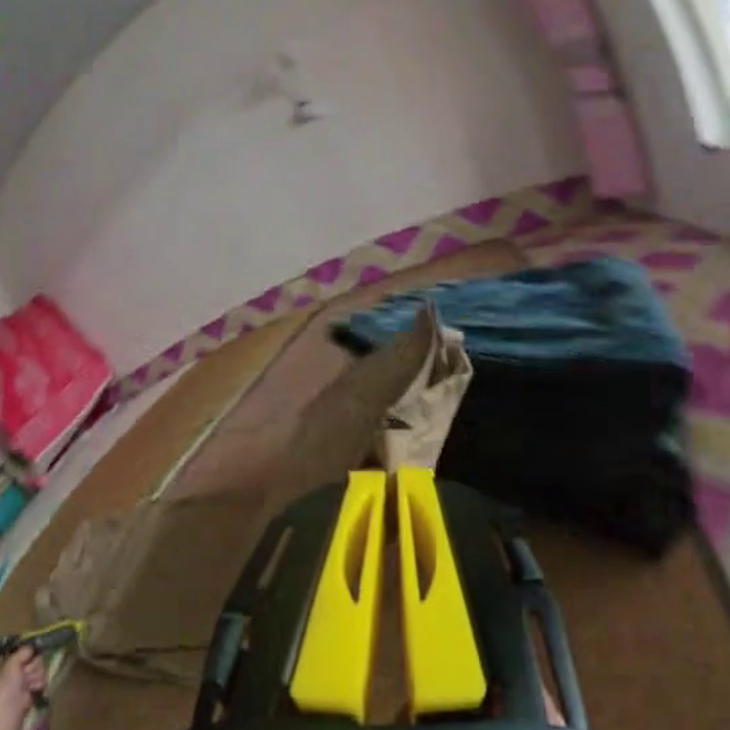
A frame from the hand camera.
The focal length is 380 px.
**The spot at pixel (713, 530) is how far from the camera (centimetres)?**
About 26.6 cm.

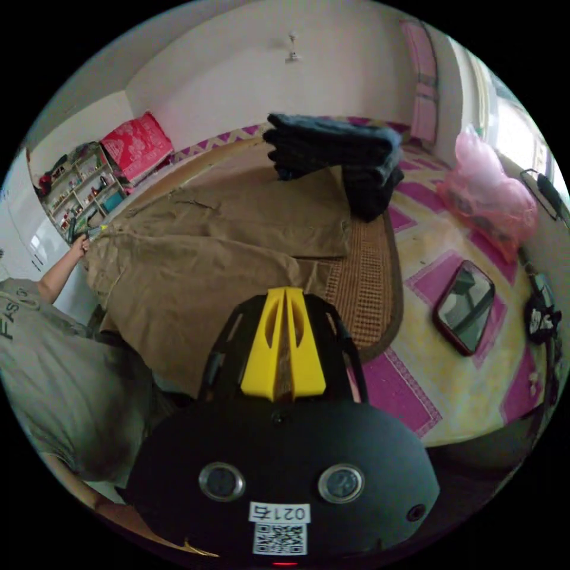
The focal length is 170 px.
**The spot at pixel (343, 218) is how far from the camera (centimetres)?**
About 37.2 cm.

